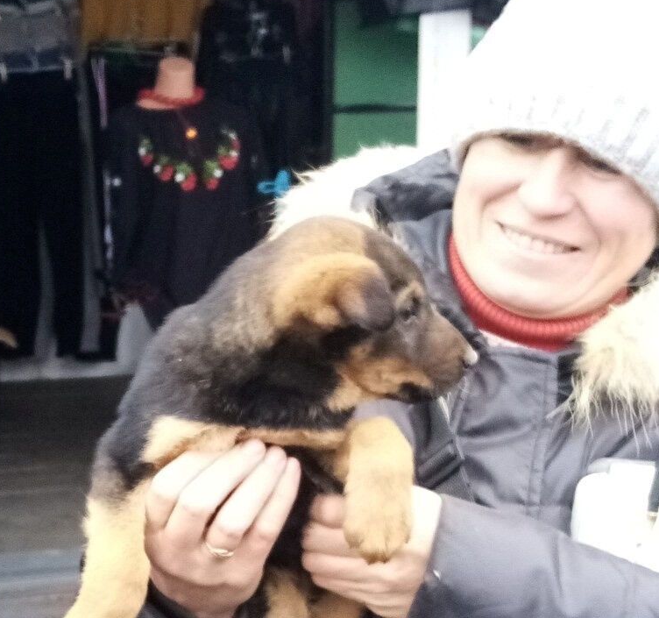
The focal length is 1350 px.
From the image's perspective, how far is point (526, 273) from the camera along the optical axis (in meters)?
1.78

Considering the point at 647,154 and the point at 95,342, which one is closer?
the point at 647,154

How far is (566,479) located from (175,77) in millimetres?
5791

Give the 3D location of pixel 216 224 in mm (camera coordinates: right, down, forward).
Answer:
(-601, -441, 7208)

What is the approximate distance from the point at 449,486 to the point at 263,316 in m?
0.32

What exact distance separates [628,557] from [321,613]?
409 millimetres

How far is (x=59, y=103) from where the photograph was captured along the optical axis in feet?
24.3

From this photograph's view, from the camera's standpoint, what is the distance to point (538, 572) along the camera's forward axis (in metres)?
1.49

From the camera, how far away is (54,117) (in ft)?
24.3

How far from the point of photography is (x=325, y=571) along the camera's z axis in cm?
156

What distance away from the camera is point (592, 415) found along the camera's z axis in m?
1.71

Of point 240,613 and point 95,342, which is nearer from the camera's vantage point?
point 240,613

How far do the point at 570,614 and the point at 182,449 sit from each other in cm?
51

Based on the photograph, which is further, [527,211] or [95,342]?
[95,342]

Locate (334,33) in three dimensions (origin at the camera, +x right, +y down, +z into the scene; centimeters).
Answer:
(1, -146, 744)

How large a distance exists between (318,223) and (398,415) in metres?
0.27

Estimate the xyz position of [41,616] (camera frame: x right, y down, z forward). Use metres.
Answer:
(-1.21, 1.29, 5.50)

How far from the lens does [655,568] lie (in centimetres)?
157

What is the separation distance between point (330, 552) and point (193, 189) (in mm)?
5716

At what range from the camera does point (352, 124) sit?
24.5 ft

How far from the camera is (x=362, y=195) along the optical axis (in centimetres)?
199
